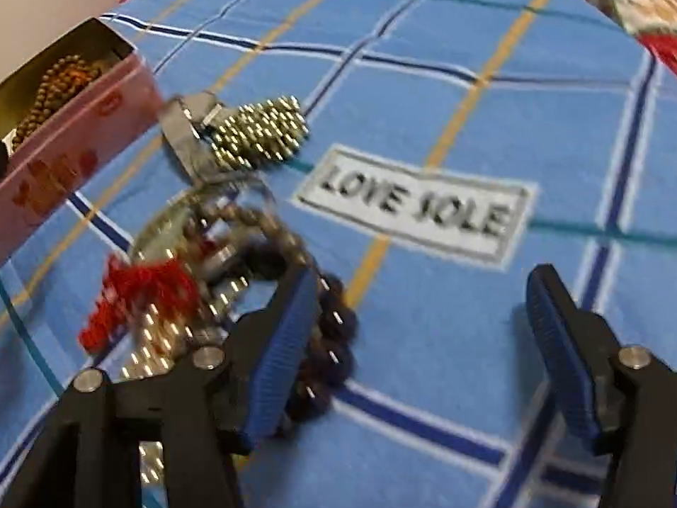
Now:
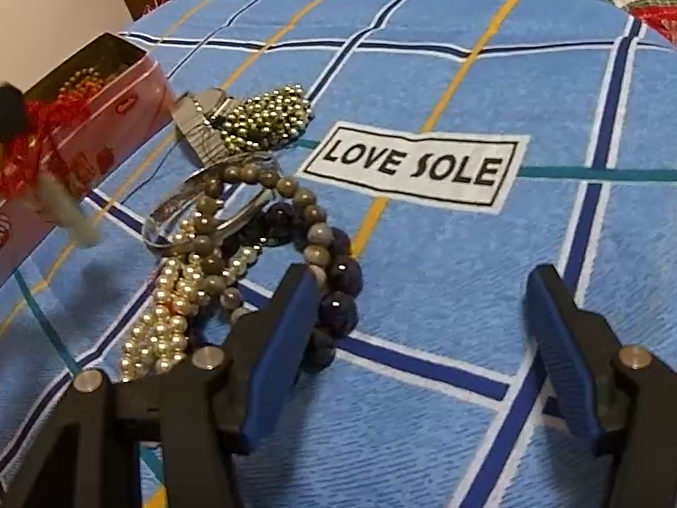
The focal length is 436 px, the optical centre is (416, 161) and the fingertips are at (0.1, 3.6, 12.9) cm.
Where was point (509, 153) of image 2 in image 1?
[517, 201]
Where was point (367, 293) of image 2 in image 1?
[365, 343]
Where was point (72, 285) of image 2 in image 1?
[55, 299]
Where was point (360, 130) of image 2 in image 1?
[359, 157]
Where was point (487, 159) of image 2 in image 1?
[494, 206]
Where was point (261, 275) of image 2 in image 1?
[253, 301]
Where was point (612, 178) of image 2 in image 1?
[623, 242]
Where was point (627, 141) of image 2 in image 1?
[640, 201]
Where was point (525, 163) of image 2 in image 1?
[533, 215]
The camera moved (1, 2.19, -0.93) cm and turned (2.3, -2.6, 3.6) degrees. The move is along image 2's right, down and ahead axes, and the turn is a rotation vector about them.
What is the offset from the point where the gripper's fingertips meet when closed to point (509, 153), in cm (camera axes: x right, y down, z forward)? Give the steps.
Same point in image 1: (517, 201)
Lens distortion: small
Corrected for the turn = (517, 201) rotated by (-2.3, 2.6, -3.6) degrees = (541, 212)
Disparity in y = 212 - 153 = 59 px
Pixels from centre = 212 - 161 = 51 px
Depth = (focal length * move down - pixels from centre * move ahead) / disparity = (436 * 2.19 - 51 * (-0.93)) / 59 = (954.84 - (-47.43)) / 59 = 1002.27 / 59 = 17.0 cm
Right of the camera = (x - centre x) * depth / focal length = (509 - 416) * 17.0 / 436 = 3.6 cm
Down from the camera = (y - centre y) * depth / focal length = (153 - 161) * 17.0 / 436 = -0.3 cm
From the fingertips = (right, down, depth) - fingertips = (3.6, -0.3, 17.0) - (0.1, 3.6, 12.9) = (3.5, -3.9, 4.1) cm
Between the fingers? no
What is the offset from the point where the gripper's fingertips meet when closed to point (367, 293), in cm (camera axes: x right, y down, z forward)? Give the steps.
Same point in image 1: (365, 343)
Lens distortion: too large to triangulate
Estimated depth: about 14.3 cm
Right of the camera: about -1.7 cm
Down from the camera: about 4.5 cm
From the fingertips = (right, down, depth) - fingertips = (-1.7, 4.5, 14.3) - (0.1, 3.6, 12.9) = (-1.8, 0.9, 1.4) cm
Between the fingers? maybe
